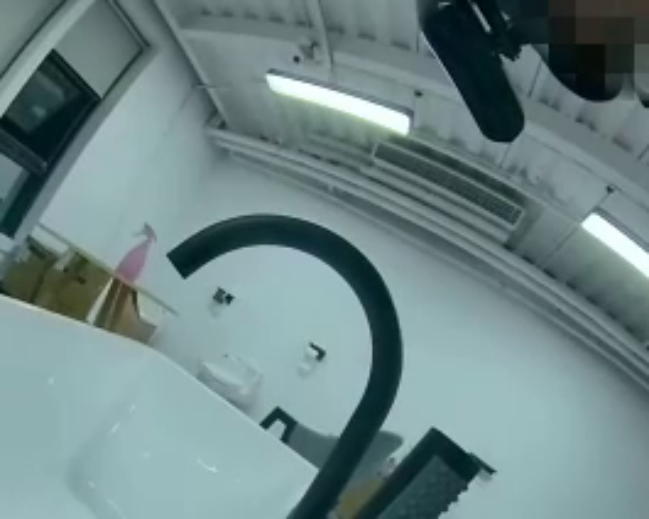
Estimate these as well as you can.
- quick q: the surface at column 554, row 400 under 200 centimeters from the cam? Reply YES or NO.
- NO
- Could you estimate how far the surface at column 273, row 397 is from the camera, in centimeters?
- around 322 centimeters
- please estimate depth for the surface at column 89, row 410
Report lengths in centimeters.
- around 80 centimeters
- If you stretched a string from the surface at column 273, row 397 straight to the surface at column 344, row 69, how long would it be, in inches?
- around 109 inches
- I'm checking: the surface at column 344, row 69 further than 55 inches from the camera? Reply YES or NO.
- YES
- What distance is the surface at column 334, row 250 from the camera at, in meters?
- around 0.30 meters
